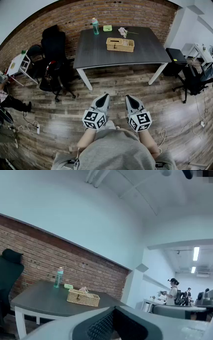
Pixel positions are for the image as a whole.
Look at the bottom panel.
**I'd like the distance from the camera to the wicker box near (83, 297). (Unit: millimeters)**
Looks like 616 mm.

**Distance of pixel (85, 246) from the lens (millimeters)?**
Looks like 1223 mm.

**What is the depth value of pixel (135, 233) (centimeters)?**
Somewhere near 196.0 cm.

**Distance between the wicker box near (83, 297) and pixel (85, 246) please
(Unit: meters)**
Roughly 0.810 m in a straight line.

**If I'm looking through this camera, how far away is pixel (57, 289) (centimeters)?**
Roughly 79.2 cm.

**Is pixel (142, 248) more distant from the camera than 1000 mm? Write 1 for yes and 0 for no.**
1

